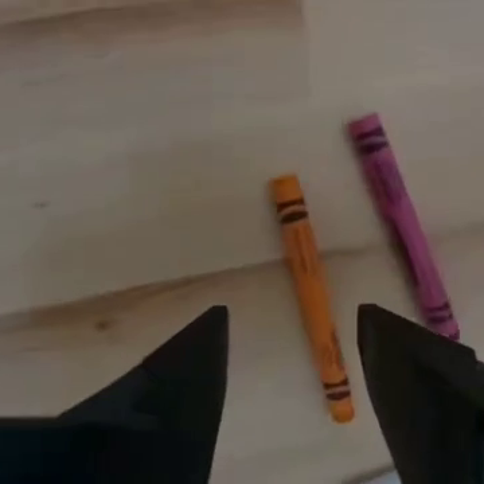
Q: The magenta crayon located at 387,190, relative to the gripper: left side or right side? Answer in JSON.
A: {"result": "right"}
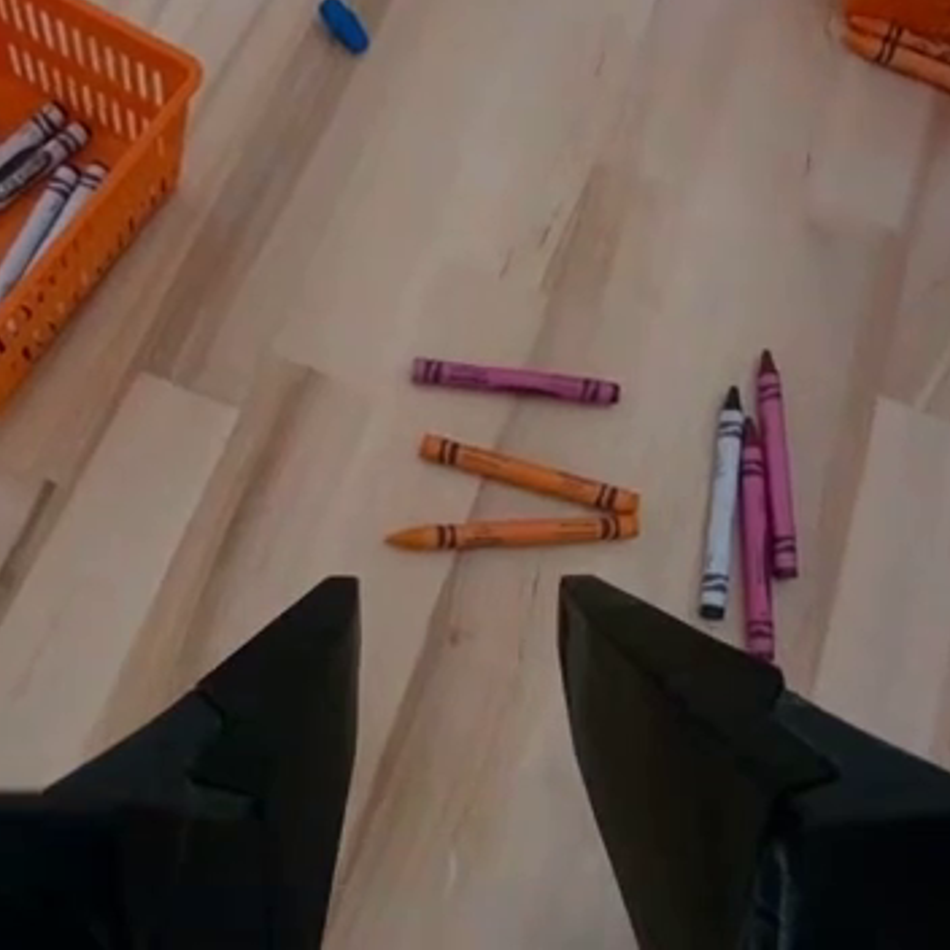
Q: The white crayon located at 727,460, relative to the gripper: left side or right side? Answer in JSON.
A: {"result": "right"}
